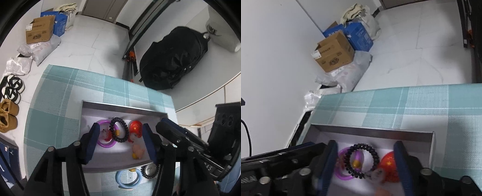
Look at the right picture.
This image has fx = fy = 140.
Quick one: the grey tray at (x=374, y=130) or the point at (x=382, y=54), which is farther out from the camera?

The point at (x=382, y=54).

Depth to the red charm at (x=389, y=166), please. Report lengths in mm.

163 millimeters.

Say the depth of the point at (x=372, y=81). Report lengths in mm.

999 millimeters.

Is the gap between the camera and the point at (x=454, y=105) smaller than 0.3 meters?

Yes.

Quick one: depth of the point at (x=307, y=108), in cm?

105.5 centimeters.

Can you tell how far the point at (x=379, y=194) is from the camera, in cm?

14.2 centimeters.

